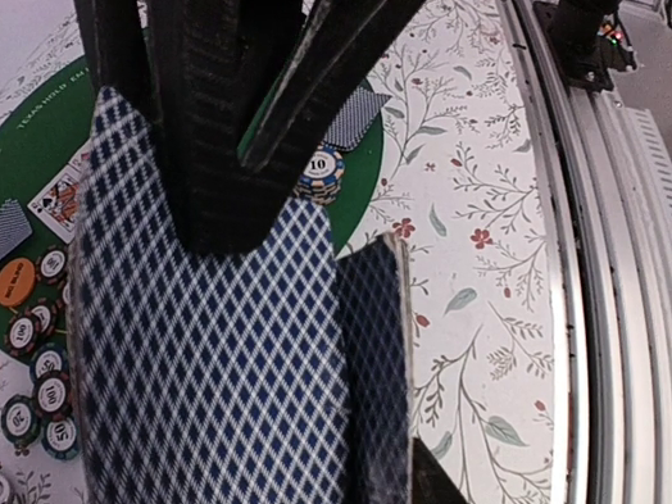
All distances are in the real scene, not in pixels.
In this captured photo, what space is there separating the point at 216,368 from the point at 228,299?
1.2 cm

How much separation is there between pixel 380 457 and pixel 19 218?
42.5cm

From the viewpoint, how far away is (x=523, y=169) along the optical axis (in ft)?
1.209

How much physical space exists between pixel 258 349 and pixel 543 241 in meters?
0.317

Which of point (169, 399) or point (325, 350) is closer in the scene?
point (169, 399)

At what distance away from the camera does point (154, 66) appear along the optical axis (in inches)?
2.37

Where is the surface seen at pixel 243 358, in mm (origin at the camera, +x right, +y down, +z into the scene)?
(-15, 18, 70)

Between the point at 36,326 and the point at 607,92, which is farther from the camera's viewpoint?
the point at 607,92

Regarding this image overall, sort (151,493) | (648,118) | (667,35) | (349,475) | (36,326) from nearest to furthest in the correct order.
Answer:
(151,493)
(349,475)
(36,326)
(648,118)
(667,35)

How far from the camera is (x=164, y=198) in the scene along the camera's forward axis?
0.067 meters

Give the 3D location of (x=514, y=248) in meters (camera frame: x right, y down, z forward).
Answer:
(0.142, -0.002, 0.329)

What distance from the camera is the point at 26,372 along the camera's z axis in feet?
0.921

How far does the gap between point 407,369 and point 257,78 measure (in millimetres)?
72

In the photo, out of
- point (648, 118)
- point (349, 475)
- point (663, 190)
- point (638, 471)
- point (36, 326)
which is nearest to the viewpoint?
point (349, 475)

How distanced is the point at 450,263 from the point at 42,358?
0.327 m

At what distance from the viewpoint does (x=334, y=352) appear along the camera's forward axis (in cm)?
8.2

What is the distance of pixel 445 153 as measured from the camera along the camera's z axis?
380mm

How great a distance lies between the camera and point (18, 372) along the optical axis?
0.922ft

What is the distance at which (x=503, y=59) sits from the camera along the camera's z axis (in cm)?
45.5

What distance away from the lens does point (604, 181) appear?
1.181 feet

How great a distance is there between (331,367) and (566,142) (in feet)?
1.362

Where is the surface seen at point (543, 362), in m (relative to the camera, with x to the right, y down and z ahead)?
(0.147, 0.079, 0.282)

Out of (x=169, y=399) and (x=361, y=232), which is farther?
(x=361, y=232)
